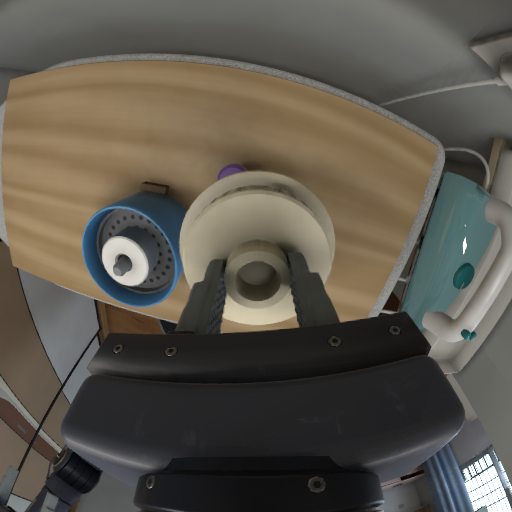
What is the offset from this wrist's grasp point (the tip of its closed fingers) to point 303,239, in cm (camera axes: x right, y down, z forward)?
(3.0, -1.9, -0.6)

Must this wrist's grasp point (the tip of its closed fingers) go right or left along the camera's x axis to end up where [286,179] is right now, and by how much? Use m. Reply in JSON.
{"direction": "right", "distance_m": 0.021}

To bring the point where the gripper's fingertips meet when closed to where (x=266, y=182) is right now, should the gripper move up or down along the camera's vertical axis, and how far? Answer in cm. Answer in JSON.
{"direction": "up", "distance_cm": 6.0}

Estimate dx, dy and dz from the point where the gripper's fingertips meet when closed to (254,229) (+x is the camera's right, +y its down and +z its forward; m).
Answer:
(-0.002, -0.025, -0.009)

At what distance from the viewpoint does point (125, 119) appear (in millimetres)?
227

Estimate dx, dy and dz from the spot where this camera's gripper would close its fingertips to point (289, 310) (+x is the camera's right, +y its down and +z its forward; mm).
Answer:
(25, 33, 19)

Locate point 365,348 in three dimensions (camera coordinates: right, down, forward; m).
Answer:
(0.032, 0.027, 0.063)

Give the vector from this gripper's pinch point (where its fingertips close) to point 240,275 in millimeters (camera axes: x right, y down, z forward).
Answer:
(-12, 5, 6)

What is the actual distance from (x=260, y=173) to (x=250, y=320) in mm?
111

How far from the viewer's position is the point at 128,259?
219 mm

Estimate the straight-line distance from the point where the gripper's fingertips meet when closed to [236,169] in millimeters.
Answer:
111

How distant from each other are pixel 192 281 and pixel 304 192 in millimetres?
103

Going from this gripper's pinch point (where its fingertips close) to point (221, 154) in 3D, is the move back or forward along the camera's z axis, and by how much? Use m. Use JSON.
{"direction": "forward", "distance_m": 0.086}

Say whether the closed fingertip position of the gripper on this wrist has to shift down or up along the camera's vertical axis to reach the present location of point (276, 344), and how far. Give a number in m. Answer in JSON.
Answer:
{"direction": "down", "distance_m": 0.018}

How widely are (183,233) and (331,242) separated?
0.116 m

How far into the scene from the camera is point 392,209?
0.896 feet

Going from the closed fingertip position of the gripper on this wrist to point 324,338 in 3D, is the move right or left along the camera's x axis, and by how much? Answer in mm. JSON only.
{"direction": "right", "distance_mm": 20}

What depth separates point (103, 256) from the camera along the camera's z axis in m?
0.217

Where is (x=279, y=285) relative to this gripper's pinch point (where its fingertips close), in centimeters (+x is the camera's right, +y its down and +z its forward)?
(1.4, 1.0, -1.1)

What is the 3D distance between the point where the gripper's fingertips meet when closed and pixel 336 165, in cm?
16.9
